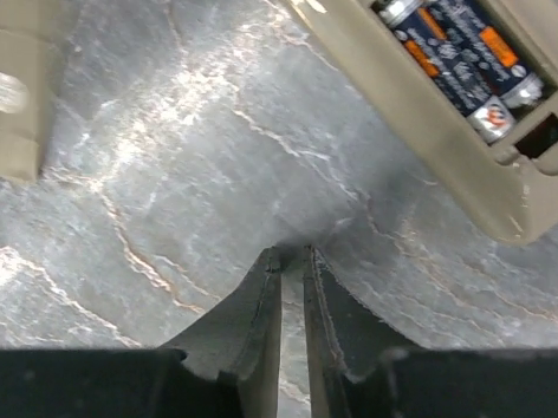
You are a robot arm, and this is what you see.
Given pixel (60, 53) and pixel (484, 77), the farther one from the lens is pixel (60, 53).
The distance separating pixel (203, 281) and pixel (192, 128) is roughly 47 millimeters.
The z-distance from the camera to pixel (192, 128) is 150 millimeters.
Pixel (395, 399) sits 34 millimeters from the camera.
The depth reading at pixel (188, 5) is 143 millimeters.
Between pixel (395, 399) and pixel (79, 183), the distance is 143 millimeters.
